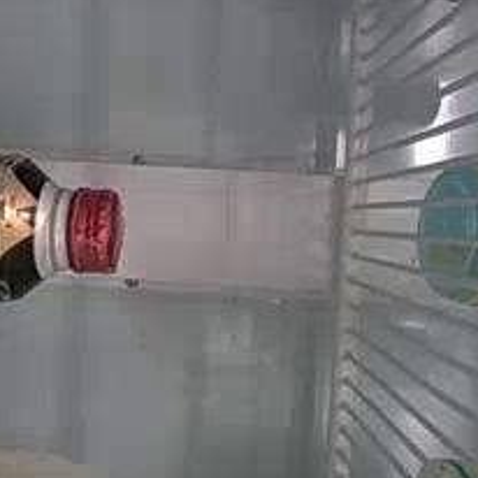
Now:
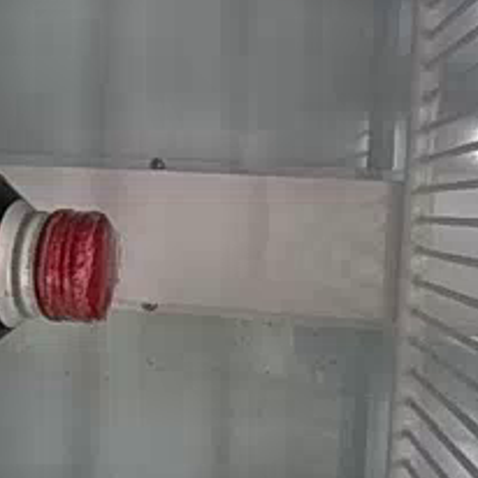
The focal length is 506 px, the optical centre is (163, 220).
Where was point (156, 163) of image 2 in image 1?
[137, 159]
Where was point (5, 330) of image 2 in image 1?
[38, 280]
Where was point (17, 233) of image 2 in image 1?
[52, 203]
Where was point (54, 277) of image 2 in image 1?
[82, 236]
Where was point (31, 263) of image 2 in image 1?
[64, 226]
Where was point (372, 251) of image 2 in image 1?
[319, 234]
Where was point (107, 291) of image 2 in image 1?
[118, 251]
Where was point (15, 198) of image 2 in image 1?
[45, 179]
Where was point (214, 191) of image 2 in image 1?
[189, 183]
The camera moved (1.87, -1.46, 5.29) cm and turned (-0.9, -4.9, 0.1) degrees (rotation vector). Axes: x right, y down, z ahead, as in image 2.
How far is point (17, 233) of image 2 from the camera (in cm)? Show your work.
Same point in image 1: (52, 203)
Lens distortion: small
Without the rotation = (52, 203) rotated by (0.9, 4.9, -0.1) degrees = (97, 195)
Disparity in x = 97 − 17 = 80 px
Pixels from centre = 97 − 163 = -66 px
Depth = (focal length × move right − pixels from centre × move ahead) / disparity = (506 × 1.87 − (-66) × 5.29) / 80 = (946.22 − (-349.14)) / 80 = 1295.36 / 80 = 16.2 cm
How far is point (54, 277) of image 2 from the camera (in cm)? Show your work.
Same point in image 1: (82, 236)
Lens distortion: small
Without the rotation = (82, 236) rotated by (0.9, 4.9, -0.1) degrees = (126, 228)
Disparity in x = 126 − 54 = 72 px
Pixels from centre = 126 − 163 = -37 px
Depth = (focal length × move right − pixels from centre × move ahead) / disparity = (506 × 1.87 − (-37) × 5.29) / 72 = (946.22 − (-195.73)) / 72 = 1141.95 / 72 = 15.9 cm
